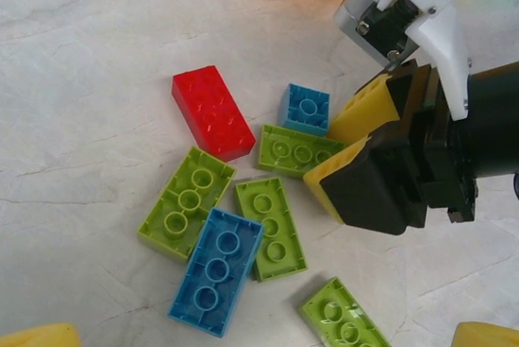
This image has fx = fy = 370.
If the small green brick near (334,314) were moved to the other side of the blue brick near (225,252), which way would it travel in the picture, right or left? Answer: Left.
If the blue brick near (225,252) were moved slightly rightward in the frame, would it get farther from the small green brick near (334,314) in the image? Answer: No.
